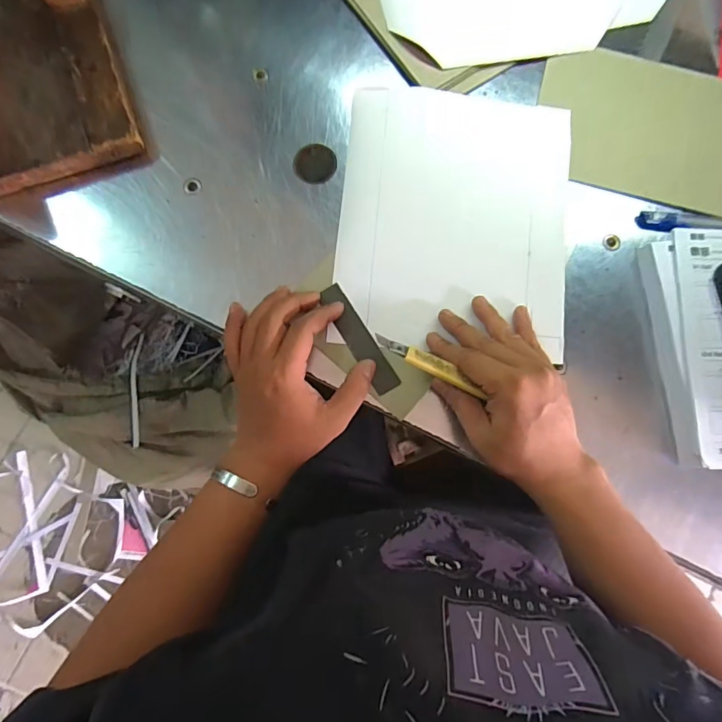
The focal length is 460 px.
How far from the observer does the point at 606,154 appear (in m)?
0.45

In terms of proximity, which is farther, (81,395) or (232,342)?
(81,395)

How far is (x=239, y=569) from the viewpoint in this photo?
1.158 feet

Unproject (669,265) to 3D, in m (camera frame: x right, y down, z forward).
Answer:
(0.283, -0.088, 0.422)

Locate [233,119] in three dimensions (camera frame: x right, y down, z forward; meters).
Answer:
(-0.124, -0.234, 0.448)

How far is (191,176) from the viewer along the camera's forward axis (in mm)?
437

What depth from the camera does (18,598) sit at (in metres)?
1.08

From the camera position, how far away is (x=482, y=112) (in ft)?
1.50

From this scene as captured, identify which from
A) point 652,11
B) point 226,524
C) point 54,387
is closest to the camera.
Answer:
point 226,524

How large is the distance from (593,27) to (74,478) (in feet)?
4.31

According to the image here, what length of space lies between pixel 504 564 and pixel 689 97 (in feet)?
1.55

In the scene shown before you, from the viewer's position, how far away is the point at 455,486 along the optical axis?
0.61 meters

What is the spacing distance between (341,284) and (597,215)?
10.21 inches

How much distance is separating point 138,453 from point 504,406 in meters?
0.83

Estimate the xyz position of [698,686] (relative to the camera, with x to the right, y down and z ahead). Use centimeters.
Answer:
(14.5, 14.0, 19.9)

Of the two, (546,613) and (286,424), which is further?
(286,424)

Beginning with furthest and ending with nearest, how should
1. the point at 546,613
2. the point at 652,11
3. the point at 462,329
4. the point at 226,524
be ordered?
the point at 652,11 > the point at 462,329 > the point at 226,524 > the point at 546,613

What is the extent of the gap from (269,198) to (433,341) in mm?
207

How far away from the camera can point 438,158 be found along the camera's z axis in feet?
1.48

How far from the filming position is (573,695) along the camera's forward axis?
0.615ft

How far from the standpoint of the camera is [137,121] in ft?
1.44

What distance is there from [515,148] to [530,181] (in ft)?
0.12
